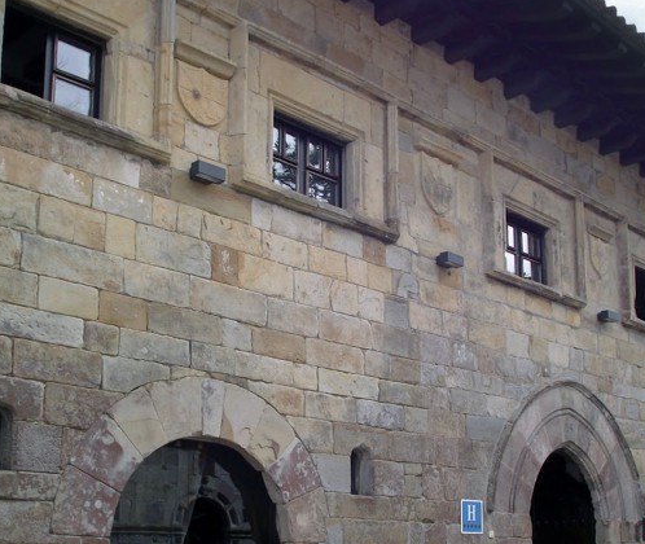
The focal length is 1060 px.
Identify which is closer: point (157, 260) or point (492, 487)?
point (157, 260)

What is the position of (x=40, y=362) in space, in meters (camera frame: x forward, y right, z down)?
(5.99, -1.60, 0.51)

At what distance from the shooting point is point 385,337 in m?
8.22

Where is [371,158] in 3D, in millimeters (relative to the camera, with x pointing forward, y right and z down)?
(8537, 390, -908)

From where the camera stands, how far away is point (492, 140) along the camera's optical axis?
391 inches

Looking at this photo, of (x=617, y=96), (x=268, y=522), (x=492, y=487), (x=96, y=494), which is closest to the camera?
(x=96, y=494)

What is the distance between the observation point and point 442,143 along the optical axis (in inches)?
366

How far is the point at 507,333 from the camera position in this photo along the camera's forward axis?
9.49 m

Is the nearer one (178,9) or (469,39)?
(178,9)

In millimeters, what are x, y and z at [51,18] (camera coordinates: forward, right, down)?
(6667, -1688, -1572)

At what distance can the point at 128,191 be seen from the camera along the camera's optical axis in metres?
6.68

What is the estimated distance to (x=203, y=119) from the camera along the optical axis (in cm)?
727

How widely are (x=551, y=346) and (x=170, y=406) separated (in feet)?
15.4

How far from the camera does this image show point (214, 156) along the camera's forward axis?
728cm

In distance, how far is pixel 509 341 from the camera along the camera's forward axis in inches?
374

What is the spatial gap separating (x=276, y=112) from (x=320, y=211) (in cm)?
82

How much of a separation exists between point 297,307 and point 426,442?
170cm

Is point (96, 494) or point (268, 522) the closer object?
point (96, 494)

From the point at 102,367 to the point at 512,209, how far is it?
499cm

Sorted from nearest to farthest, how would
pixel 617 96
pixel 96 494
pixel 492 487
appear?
pixel 96 494 < pixel 492 487 < pixel 617 96

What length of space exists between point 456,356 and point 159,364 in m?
3.11

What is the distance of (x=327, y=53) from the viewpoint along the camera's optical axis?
8338 mm

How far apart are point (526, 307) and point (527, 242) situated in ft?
2.74
